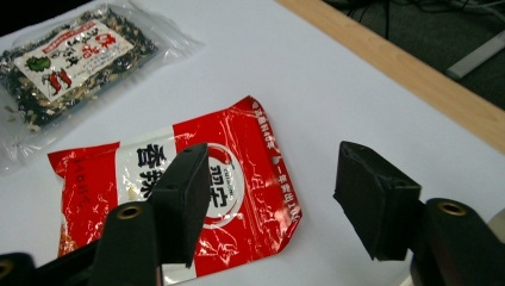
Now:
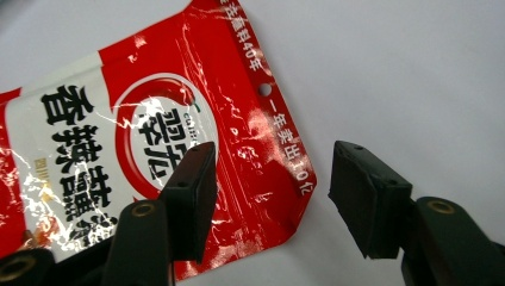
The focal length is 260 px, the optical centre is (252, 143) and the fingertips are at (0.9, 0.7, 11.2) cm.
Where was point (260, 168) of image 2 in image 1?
[268, 205]
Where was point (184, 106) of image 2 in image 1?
[224, 164]
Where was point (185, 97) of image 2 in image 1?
[225, 159]
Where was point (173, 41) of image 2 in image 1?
[220, 125]
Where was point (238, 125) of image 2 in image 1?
[257, 179]
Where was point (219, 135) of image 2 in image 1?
[245, 184]
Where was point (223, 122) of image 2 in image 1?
[248, 176]
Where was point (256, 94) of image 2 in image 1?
[269, 162]
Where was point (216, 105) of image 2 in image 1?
[244, 166]
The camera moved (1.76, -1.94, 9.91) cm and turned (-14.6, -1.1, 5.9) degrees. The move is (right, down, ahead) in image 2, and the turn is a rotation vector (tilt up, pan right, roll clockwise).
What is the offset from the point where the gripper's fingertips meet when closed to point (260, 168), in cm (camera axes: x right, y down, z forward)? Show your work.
In image 1: (268, 205)
Lens distortion: small
Corrected for the turn = (268, 205) rotated by (14.6, 1.1, -5.9) degrees = (275, 136)
Parallax in y = 136 − 168 = -32 px
Pixels from centre = 136 − 143 = -7 px
Depth = (focal length × move down − pixels from centre × move ahead) / parallax = (260 × (-1.94) − (-7) × 9.91) / (-32) = (-504.4 − (-69.37)) / (-32) = -435.03 / (-32) = 13.6 cm
Right of the camera = (x − centre x) × depth / focal length = (260 − 252) × 13.6 / 260 = 0.4 cm
Down from the camera = (y − centre y) × depth / focal length = (168 − 143) × 13.6 / 260 = 1.3 cm
Offset = (right, down, depth) − fingertips = (0.4, 1.3, 13.6) − (0.9, 0.7, 11.2) = (-0.5, 0.6, 2.4) cm
If I closed now, would that point be between the fingertips? no
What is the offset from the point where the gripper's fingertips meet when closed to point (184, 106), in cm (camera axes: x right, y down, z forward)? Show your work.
In image 1: (224, 164)
Lens distortion: small
Corrected for the turn = (224, 164) rotated by (14.6, 1.1, -5.9) degrees = (228, 100)
Parallax in x = 228 − 184 = 44 px
Pixels from centre = 228 − 252 = -24 px
Depth = (focal length × move right − pixels from centre × move ahead) / parallax = (260 × 1.76 − (-24) × 9.91) / 44 = (457.6 − (-237.84)) / 44 = 695.44 / 44 = 15.8 cm
Right of the camera = (x − centre x) × depth / focal length = (184 − 252) × 15.8 / 260 = -4.1 cm
Down from the camera = (y − centre y) × depth / focal length = (106 − 143) × 15.8 / 260 = -2.2 cm
Offset = (right, down, depth) − fingertips = (-4.1, -2.2, 15.8) − (0.9, 0.7, 11.2) = (-5.0, -2.9, 4.6) cm
If I closed now, would that point be between the fingertips? no
